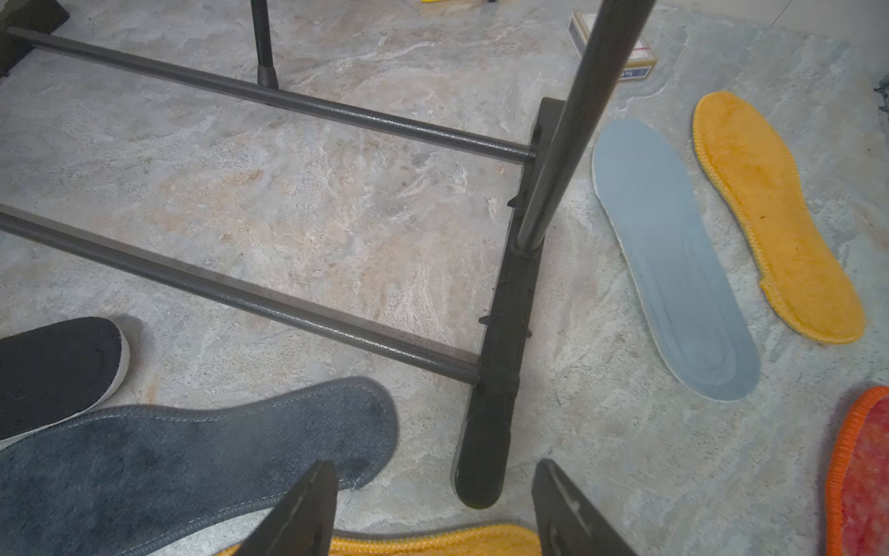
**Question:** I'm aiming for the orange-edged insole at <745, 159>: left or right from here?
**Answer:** Easy: right.

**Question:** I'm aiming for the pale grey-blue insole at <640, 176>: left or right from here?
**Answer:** Easy: right.

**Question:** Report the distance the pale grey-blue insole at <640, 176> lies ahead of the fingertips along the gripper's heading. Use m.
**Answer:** 0.242 m in the pointing direction.

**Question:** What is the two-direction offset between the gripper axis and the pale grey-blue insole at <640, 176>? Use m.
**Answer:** The gripper should go 0.192 m to the right and 0.051 m up.

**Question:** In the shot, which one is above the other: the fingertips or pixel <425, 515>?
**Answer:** The fingertips appear above pixel <425, 515> in the shot.

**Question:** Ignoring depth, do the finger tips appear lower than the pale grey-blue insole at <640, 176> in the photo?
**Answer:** Yes.

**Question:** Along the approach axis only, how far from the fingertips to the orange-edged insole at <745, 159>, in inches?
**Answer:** It's 9.8 in.

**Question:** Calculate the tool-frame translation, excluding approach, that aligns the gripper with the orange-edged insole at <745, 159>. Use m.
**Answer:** The sideways and vertical offset from the gripper's axis to the orange-edged insole at <745, 159> is 0.288 m to the right and 0.065 m up.

